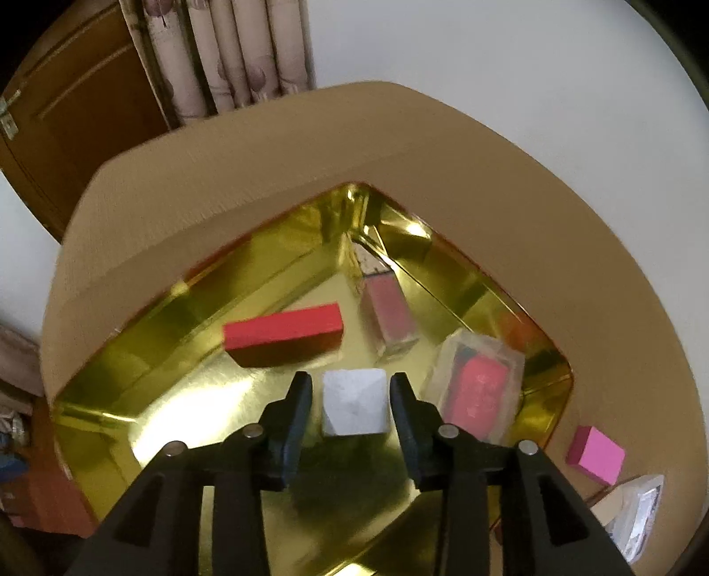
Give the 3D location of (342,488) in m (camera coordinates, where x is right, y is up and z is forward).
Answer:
(-0.006, -0.093, 0.113)

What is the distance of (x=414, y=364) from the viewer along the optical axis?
0.467 ft

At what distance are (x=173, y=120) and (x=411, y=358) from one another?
859mm

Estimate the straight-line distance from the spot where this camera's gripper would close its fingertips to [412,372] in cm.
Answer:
3.2

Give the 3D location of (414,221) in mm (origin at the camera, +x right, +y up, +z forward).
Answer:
(32, 42, 139)

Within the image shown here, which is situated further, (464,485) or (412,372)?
(412,372)

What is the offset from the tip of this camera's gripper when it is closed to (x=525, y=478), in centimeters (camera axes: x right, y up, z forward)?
(4.5, -1.1, -7.8)

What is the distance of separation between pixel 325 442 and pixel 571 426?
0.557 feet

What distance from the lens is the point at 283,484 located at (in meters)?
0.06

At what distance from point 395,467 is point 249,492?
0.09m

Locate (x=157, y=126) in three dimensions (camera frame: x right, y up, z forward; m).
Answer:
(-0.566, 0.500, 0.512)

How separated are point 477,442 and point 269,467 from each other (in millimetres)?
61

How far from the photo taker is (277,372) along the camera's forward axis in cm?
13.4

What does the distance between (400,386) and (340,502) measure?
7.1 centimetres

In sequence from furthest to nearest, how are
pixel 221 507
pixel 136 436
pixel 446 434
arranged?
pixel 136 436
pixel 446 434
pixel 221 507

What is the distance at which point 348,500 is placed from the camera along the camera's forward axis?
11.0 cm

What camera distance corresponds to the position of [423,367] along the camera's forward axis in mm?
142

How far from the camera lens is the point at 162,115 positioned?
0.49 m

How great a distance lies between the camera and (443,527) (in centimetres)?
4.3

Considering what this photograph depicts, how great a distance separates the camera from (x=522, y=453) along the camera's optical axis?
0.06 meters

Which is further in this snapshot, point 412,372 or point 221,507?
point 412,372

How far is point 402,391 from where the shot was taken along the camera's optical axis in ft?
0.33

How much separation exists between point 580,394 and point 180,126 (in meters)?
0.97

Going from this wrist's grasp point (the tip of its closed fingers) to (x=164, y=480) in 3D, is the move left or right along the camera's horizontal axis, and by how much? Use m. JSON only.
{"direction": "left", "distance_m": 0.050}

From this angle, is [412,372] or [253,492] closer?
[253,492]

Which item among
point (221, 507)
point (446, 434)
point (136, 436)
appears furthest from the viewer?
point (136, 436)
